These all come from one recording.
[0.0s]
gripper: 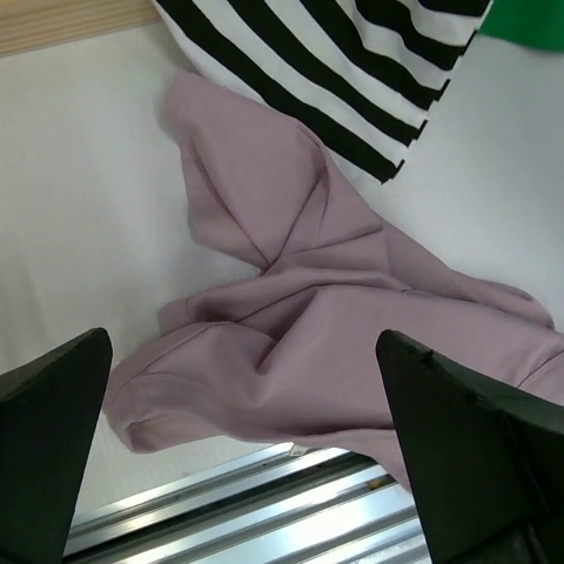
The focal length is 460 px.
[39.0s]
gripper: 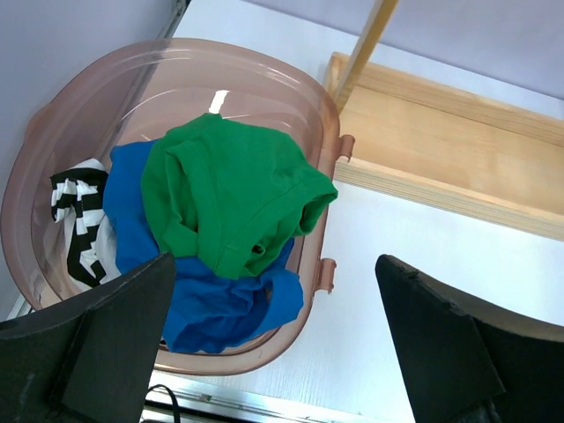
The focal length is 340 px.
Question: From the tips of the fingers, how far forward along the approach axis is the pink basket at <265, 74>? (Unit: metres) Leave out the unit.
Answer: 0.407

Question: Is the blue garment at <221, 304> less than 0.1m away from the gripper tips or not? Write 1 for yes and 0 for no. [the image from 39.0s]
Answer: 0

